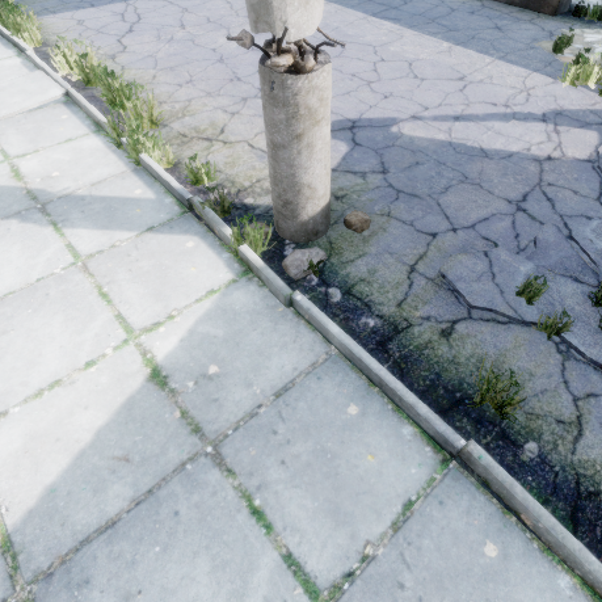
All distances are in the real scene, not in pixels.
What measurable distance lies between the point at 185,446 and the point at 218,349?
66cm

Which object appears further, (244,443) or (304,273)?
(304,273)

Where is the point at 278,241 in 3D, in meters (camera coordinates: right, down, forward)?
(-0.18, -0.52, 3.64)

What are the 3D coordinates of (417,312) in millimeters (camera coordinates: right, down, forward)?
(884, 80, 3097)

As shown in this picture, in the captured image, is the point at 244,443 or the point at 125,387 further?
the point at 125,387

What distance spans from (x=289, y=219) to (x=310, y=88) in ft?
3.57

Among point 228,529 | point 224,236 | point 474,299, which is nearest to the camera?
point 228,529

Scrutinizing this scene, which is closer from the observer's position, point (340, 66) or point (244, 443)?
point (244, 443)

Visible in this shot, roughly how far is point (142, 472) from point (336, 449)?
1.09 m

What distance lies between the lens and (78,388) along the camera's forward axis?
9.32 ft

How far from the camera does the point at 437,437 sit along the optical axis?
8.00 ft

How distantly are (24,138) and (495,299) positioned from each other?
17.2ft

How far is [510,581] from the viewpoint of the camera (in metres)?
2.05

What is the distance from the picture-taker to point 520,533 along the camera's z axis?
218 centimetres

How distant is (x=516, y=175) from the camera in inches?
164

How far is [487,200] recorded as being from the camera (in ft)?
12.9

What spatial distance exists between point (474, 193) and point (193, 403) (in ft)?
10.5

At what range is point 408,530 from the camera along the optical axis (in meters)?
2.22

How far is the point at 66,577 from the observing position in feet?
7.22

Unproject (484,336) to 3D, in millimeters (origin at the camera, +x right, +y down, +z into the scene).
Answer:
(1325, 247, 2937)

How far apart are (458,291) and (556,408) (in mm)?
1004

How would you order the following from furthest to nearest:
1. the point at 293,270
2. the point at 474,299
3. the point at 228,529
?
the point at 293,270 → the point at 474,299 → the point at 228,529

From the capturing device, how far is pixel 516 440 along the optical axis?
2471mm
